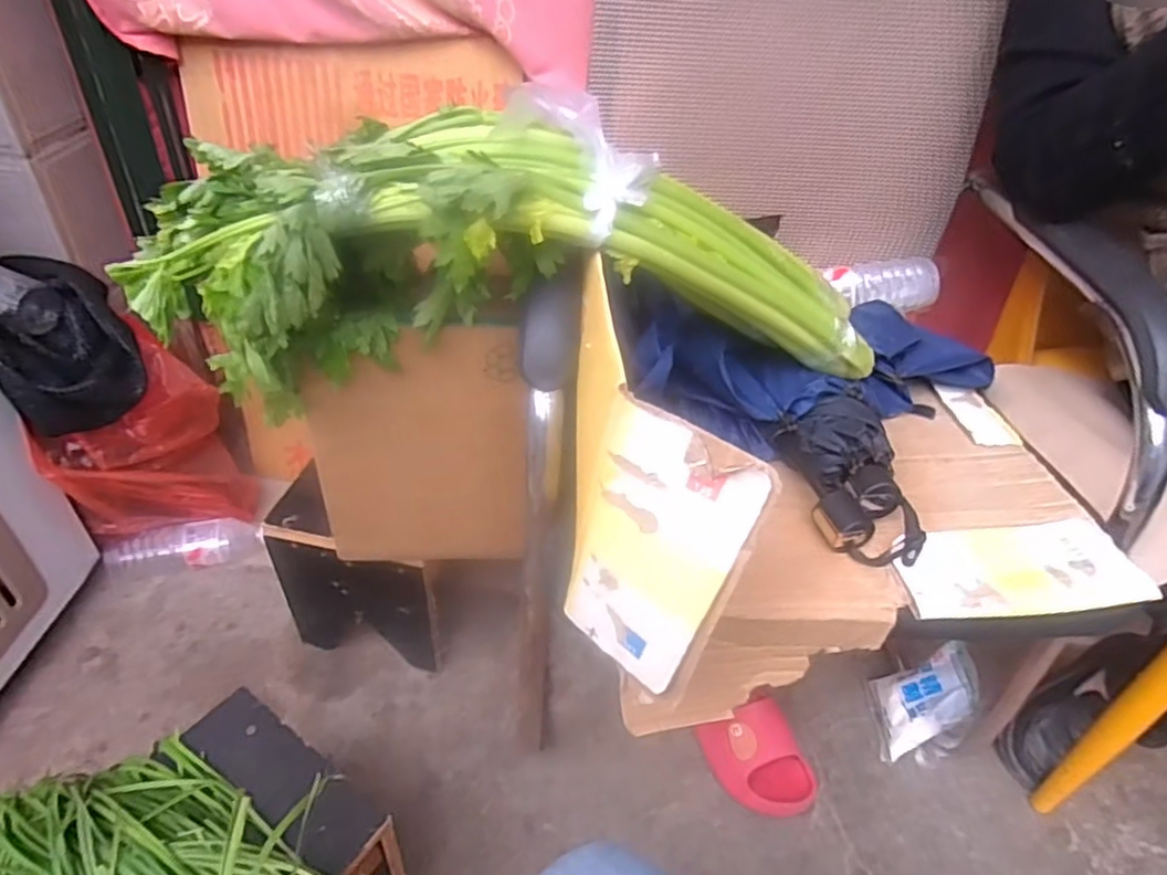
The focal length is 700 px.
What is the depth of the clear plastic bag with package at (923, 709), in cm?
93.0
